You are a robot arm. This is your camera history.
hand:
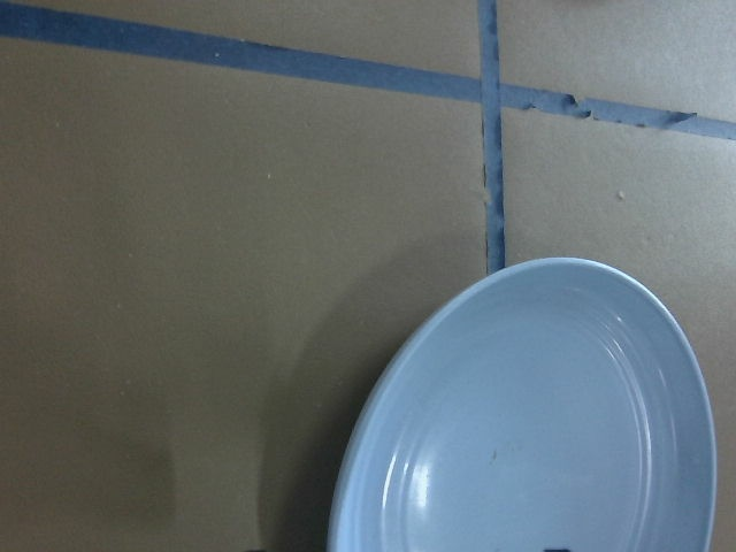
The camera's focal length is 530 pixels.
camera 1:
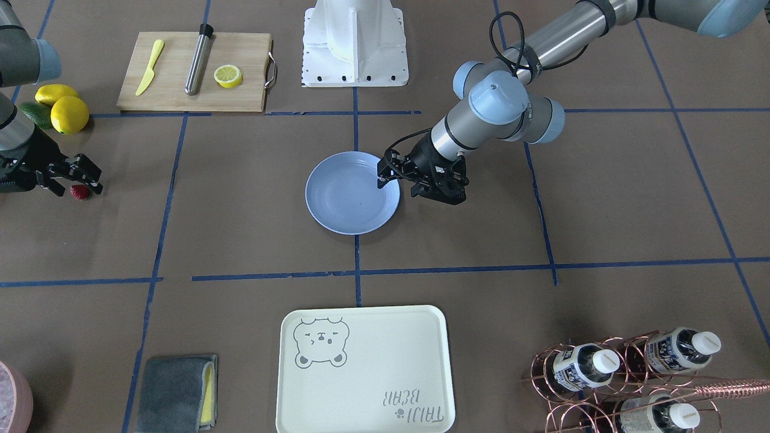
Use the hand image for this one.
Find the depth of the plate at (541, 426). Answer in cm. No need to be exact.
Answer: 23 cm
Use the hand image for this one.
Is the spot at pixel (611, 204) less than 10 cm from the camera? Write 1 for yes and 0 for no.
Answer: 0
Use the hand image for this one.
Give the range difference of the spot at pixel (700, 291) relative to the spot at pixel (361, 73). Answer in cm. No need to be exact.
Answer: 9 cm
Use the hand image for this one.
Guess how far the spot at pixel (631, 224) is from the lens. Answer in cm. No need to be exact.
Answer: 26 cm
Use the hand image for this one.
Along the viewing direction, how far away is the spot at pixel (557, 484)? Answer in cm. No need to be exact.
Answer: 24 cm
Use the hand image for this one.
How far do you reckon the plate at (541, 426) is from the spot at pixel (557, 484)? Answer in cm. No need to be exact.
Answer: 3 cm
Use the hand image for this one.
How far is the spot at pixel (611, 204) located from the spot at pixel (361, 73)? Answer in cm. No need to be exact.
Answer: 14 cm
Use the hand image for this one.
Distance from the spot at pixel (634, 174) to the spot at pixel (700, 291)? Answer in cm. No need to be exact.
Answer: 8 cm
